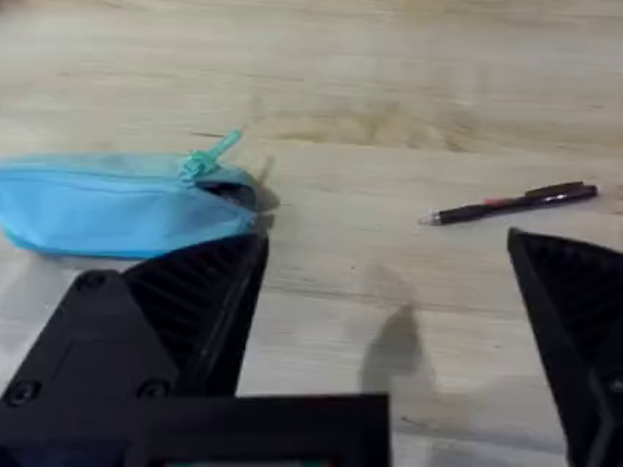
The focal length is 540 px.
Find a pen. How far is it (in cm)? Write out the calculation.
Location: (510, 203)
Edges: (421, 219), (596, 187)
Span in pixels = sqrt((596 - 421)^2 + (219 - 187)^2) = 178 px
True span ≈ 14.2 cm
Distance from the camera = focal length * true span / span in pixels = 540 * 14.2 / 178 = 43.1 cm
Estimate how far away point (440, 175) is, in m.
0.456
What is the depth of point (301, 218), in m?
0.456
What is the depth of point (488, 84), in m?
0.482
